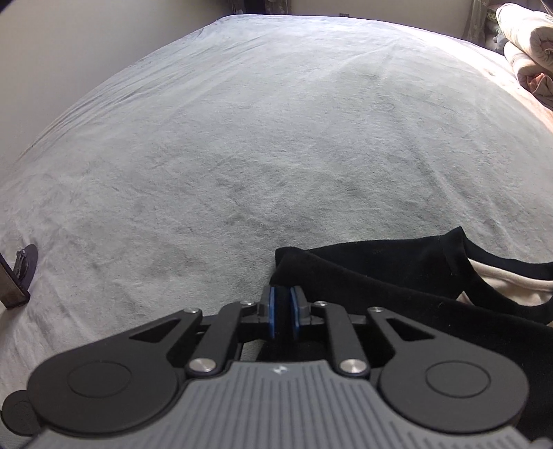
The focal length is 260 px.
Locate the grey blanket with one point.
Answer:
(241, 137)

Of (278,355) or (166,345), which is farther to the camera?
(278,355)

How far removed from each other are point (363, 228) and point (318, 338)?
12.7 cm

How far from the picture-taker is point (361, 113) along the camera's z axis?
30.0cm

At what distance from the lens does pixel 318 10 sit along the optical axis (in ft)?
5.091

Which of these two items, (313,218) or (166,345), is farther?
(313,218)

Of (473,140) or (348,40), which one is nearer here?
(473,140)

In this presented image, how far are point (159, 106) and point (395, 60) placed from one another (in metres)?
0.502

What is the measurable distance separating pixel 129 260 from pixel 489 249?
32.5 centimetres

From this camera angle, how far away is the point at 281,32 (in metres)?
0.679

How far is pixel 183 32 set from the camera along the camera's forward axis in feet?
4.780

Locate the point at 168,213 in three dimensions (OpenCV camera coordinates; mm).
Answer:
(-106, -15, 236)

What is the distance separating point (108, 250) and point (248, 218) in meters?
0.150

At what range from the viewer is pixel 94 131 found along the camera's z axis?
1.374 feet

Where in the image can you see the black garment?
(380, 276)

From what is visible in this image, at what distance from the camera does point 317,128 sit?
0.287m

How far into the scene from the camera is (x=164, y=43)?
137.1 centimetres

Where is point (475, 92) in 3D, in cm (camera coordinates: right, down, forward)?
(39.0, -27.0, 33.7)

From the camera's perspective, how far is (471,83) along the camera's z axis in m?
0.363
